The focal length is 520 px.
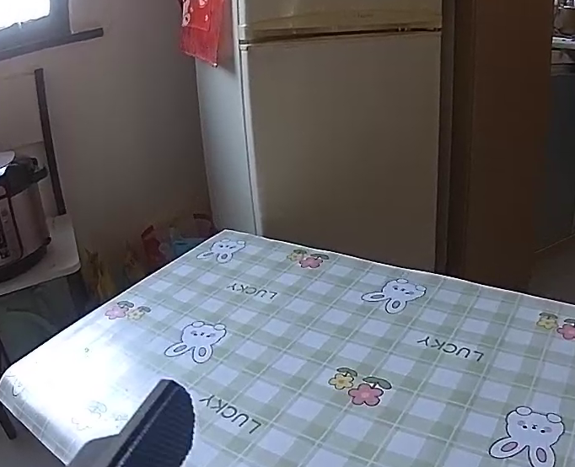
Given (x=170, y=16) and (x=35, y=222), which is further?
(x=170, y=16)

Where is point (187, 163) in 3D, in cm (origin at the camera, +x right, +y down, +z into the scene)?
(-32.3, -22.1, 162.9)

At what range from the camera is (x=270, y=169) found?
1051 mm

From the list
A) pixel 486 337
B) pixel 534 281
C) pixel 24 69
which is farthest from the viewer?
pixel 534 281

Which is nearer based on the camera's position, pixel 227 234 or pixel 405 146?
pixel 227 234

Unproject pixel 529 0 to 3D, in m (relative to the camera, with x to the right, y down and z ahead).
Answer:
(0.580, -0.597, 1.106)

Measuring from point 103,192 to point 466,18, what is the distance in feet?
3.728

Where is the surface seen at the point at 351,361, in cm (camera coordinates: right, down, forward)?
(8.3, 17.0, 67.5)

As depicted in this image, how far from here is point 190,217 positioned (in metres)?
1.672

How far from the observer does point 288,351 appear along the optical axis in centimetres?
71.0

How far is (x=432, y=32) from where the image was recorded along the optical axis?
1.083 metres

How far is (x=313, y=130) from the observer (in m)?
1.053

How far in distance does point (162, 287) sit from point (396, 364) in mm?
448

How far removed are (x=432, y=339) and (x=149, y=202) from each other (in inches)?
45.31

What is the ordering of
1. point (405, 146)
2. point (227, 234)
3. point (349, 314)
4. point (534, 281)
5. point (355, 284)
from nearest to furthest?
point (349, 314) → point (355, 284) → point (227, 234) → point (405, 146) → point (534, 281)

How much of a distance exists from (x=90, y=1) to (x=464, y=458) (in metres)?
1.435

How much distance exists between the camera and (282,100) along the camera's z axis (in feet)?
3.300

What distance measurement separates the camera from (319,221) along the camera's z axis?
1144 mm

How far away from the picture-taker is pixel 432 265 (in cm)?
135.5

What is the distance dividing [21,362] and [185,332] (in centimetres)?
28.3

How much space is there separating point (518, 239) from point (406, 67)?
25.71 inches

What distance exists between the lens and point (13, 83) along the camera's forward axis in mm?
1293
